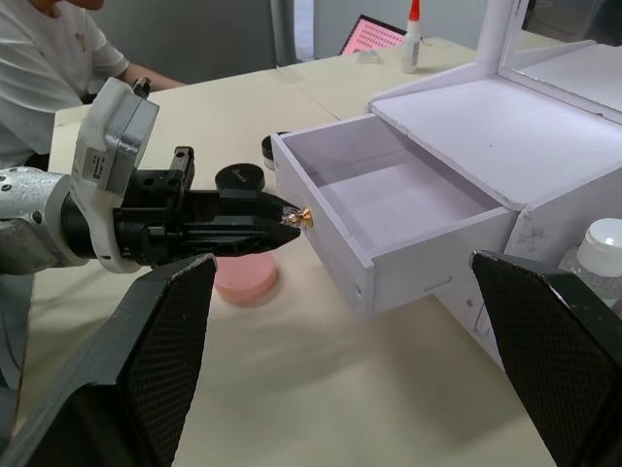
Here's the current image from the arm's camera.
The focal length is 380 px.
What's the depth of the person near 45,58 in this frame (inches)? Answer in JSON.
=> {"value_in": 31.9}
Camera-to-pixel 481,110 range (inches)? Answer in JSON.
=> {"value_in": 11.3}
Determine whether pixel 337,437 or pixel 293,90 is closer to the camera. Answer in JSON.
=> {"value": "pixel 337,437"}
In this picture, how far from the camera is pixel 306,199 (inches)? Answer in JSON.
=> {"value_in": 9.6}
